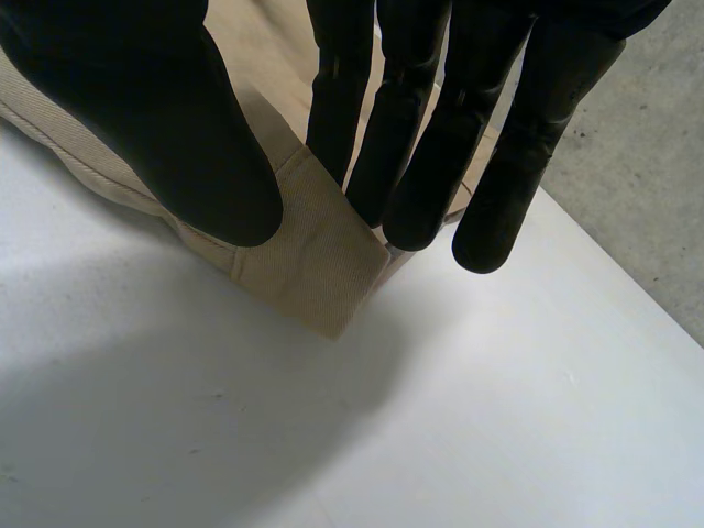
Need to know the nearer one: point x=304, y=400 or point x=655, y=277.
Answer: Point x=304, y=400 is nearer.
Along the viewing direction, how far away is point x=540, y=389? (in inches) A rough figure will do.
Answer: 8 inches from the camera.
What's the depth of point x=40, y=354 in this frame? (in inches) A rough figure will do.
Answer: It's 4 inches away.
